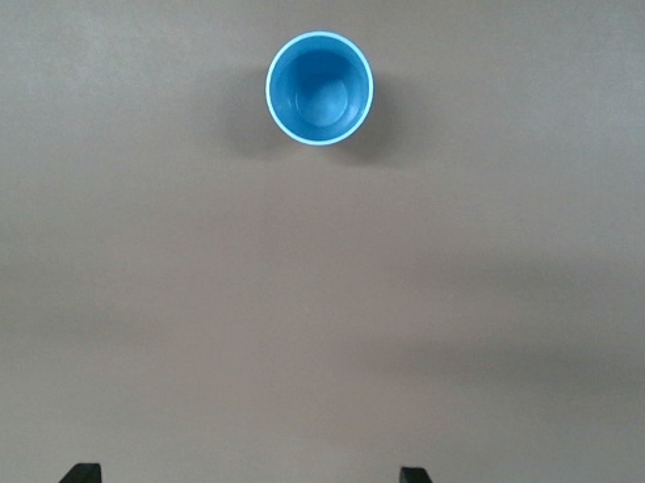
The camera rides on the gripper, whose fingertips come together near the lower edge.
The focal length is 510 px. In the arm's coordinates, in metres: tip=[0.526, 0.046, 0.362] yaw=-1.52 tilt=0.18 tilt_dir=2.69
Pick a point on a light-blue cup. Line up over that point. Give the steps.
Light-blue cup: at (318, 87)
Where the gripper would land: (305, 254)
Gap right in the image ≈ 0.013 m
Gap up in the image ≈ 0.157 m
Image right, in the arm's axes = (cos(yaw), sin(yaw)) = (cos(-1.52), sin(-1.52)) = (0.051, -0.999)
Image up, in the arm's axes = (-sin(yaw), cos(yaw)) = (0.999, 0.051)
Move = gap right × image right + gap up × image up = 0.013 × (0.051, -0.999) + 0.157 × (0.999, 0.051) = (0.158, -0.005) m
Goal = tip + move = (0.526, 0.046) + (0.158, -0.005) = (0.684, 0.041) m
Length of the move = √(0.158² + (-0.005)²) = 0.158 m
Already lined up (within 0.02 m)? 0.158 ≥ 0.02, so no
